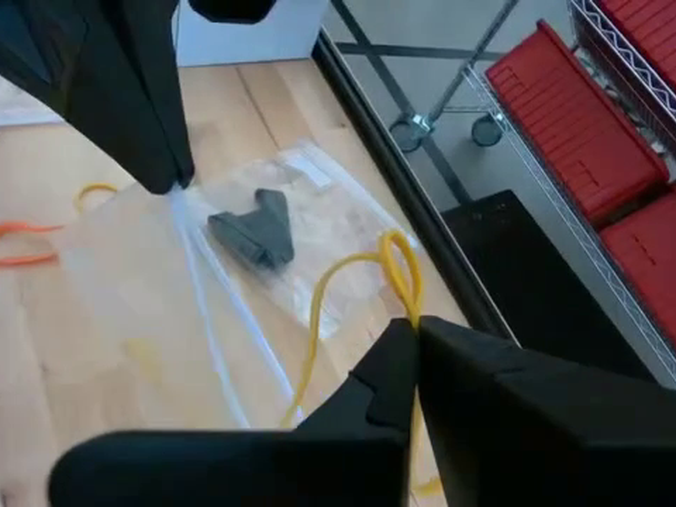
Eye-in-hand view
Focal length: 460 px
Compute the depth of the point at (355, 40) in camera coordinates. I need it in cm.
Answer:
Measured from the camera, the point at (355, 40) is 194.3 cm away.
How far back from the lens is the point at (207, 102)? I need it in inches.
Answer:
Looking through the camera, the point at (207, 102) is about 17.3 in away.
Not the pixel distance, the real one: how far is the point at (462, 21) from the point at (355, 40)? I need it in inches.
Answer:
distance from the point at (462, 21) to the point at (355, 40) is roughly 34.2 in
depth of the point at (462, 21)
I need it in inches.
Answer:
From the viewpoint of this photo, the point at (462, 21) is 96.6 in away.
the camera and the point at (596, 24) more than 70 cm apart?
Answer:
yes
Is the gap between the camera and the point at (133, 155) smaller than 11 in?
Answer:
yes
